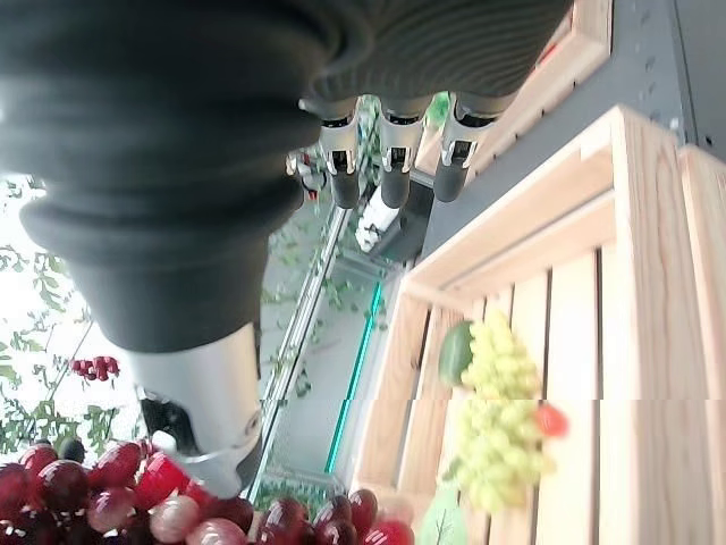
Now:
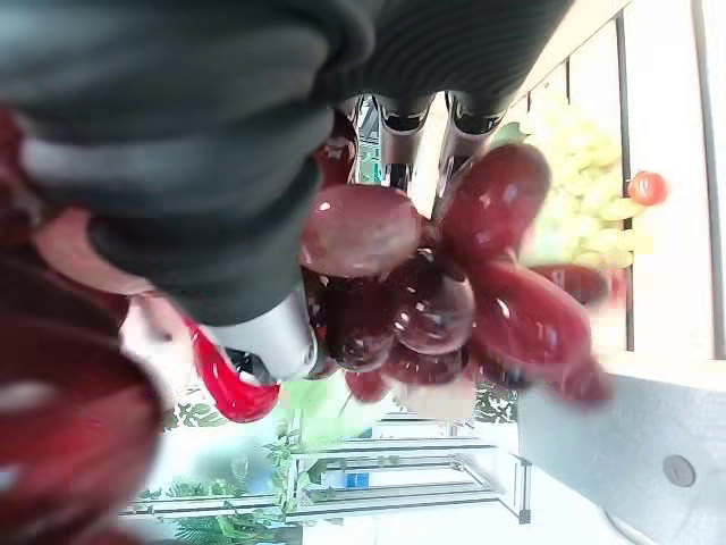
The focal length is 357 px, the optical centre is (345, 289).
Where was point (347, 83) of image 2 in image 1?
on the gripper
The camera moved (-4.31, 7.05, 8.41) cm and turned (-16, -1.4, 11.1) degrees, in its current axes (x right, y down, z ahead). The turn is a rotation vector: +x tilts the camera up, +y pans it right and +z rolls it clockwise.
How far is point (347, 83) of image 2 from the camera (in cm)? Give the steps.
Same point in image 1: it moves with the camera, so can't triangulate
Depth by eye: about 7.6 cm
